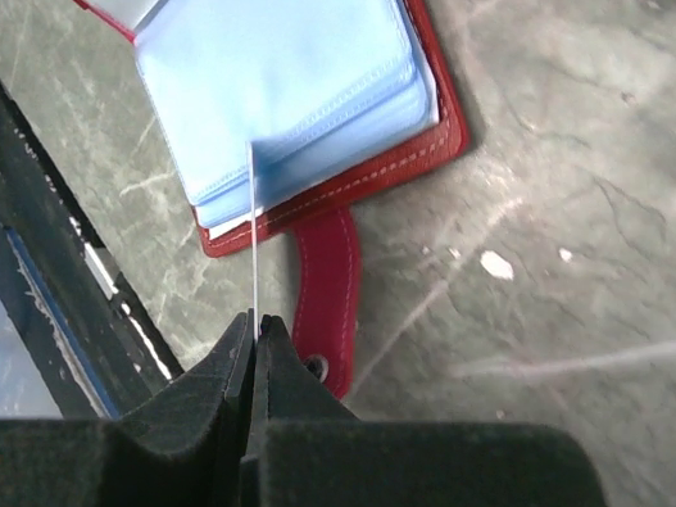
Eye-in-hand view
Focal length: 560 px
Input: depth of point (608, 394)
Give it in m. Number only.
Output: 0.125
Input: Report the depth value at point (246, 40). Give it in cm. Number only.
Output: 15.1
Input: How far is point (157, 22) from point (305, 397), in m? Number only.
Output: 0.139
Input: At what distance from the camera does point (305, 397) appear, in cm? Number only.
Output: 8.8
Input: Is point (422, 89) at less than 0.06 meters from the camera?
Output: No.
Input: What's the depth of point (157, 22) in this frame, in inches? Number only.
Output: 6.8
